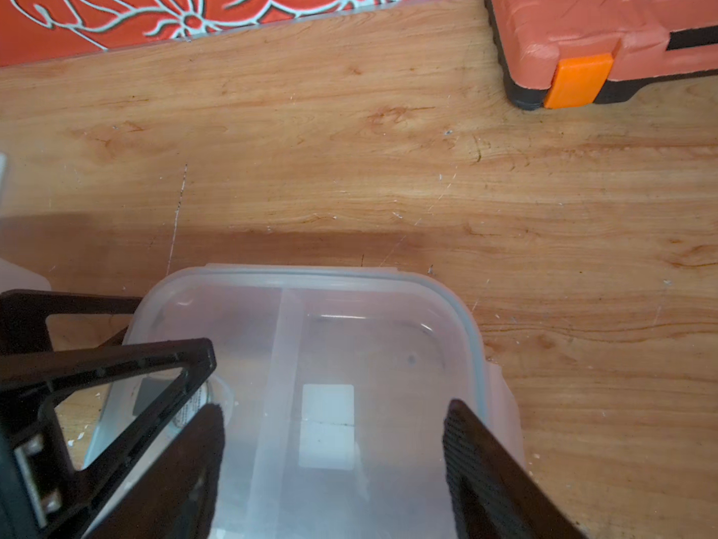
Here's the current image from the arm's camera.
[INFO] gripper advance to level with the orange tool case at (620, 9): 22.3 cm
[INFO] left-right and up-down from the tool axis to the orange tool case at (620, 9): right 20.4 cm, up 10.8 cm
